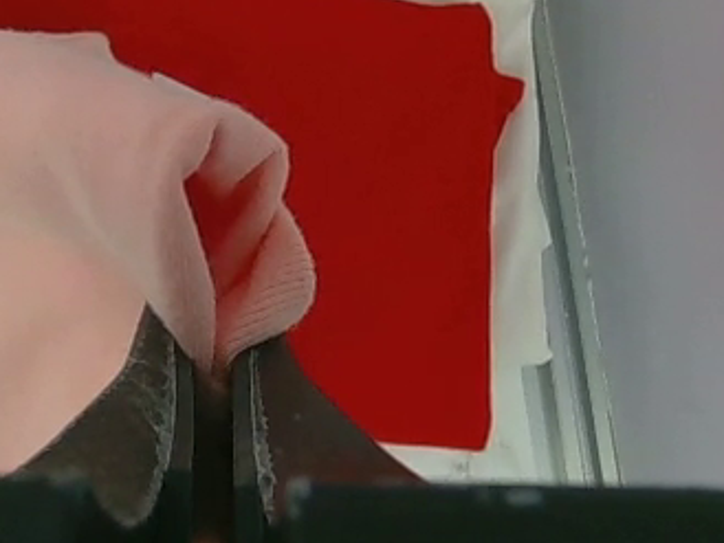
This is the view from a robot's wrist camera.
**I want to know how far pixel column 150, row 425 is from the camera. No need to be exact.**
0.09 metres.

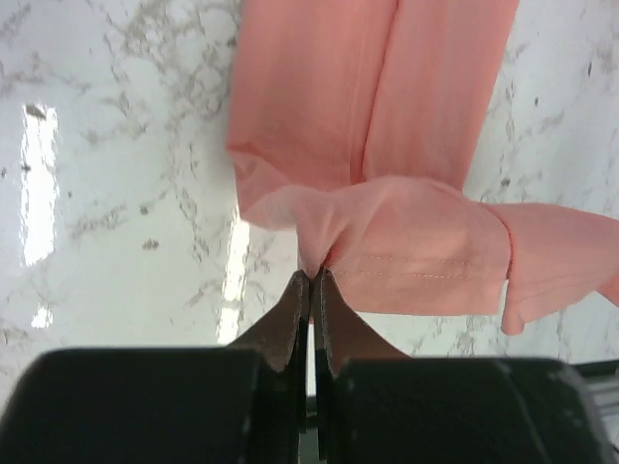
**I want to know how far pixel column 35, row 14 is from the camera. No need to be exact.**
0.22 metres.

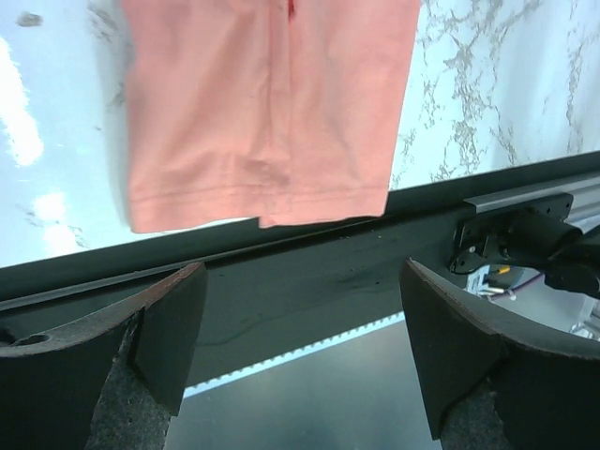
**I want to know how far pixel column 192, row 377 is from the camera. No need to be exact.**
0.33 metres.

